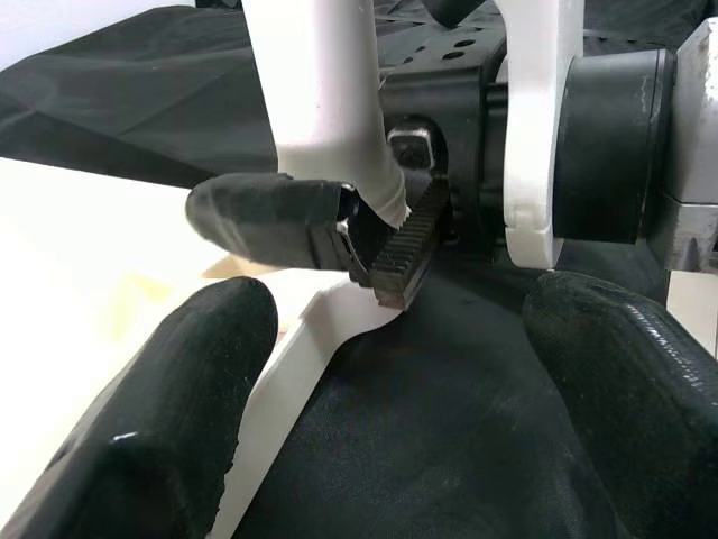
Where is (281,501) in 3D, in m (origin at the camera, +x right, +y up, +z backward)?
(-0.025, -0.072, -0.141)

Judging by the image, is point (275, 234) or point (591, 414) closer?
point (591, 414)

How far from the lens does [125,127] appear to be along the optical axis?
1.164 ft

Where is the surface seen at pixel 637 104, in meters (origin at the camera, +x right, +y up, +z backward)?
(0.059, 0.035, -0.095)

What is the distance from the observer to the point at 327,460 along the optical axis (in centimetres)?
14.9

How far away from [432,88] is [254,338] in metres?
0.072

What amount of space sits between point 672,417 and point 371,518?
101mm

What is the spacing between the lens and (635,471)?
66 mm

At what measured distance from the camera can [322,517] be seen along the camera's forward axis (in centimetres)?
13.6

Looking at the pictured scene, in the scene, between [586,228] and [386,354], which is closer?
[586,228]

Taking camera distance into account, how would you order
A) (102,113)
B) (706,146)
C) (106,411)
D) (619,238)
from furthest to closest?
(102,113) → (619,238) → (706,146) → (106,411)

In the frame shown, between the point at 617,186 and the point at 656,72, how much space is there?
24 millimetres

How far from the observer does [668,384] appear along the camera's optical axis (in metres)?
0.061

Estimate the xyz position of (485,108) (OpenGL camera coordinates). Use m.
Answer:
(0.029, 0.038, -0.105)

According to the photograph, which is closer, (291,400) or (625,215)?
(625,215)

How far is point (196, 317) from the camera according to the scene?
0.247ft

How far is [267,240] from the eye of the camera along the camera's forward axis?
0.364ft

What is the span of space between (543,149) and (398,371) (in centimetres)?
10.3

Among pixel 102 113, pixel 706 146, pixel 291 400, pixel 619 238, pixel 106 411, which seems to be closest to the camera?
pixel 106 411

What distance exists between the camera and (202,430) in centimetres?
6.2

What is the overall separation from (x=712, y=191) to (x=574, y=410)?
0.052 m

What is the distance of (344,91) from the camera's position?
0.125 m
